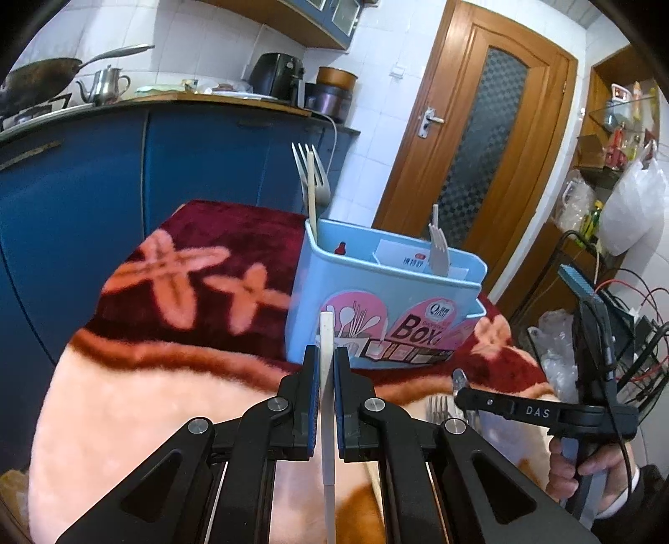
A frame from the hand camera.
Check: the surface at 287,76 nearer than 10 inches to camera?
Nope.
Which is closest to the camera between the surface at 266,88 and the surface at 159,279?
The surface at 159,279.
Depth estimate for the surface at 226,436, please.
2.5 inches.
